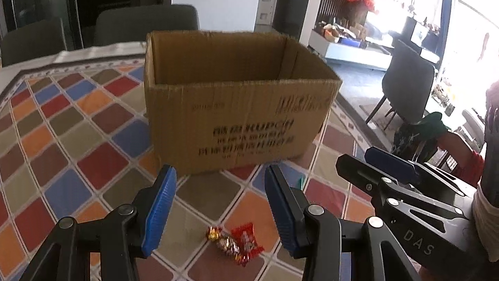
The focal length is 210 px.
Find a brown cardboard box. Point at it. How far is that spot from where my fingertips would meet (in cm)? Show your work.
Where the fingertips would meet: pixel (219, 170), depth ≈ 13.1 cm
Brown cardboard box: pixel (244, 97), depth ≈ 20.9 cm
Ahead = object depth - fingertip depth = 20.9 - 13.1 = 7.8 cm
Right of the fingertips ≈ 2.4 cm
Down from the fingertips ≈ -5.2 cm
Straight-line distance = sqrt(ahead^2 + right^2 + down^2) = sqrt(7.8^2 + 2.4^2 + (-5.2)^2) = 9.7 cm
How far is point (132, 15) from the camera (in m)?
0.620
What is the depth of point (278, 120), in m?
0.245
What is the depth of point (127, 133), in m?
0.336
